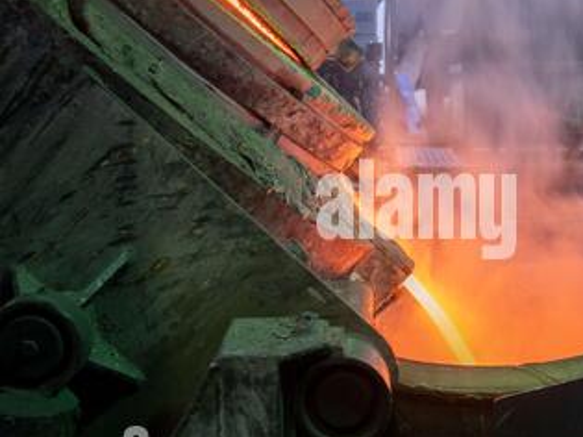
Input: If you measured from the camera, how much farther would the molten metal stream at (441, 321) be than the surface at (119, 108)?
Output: 3.1 ft
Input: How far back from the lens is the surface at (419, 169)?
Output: 18.0 ft
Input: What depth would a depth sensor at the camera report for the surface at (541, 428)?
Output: 8.2 ft
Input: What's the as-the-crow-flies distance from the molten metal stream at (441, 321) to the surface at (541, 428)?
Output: 2.6 ft
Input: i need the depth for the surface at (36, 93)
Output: 7.5 ft
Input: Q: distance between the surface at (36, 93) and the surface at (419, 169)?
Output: 10.8 ft
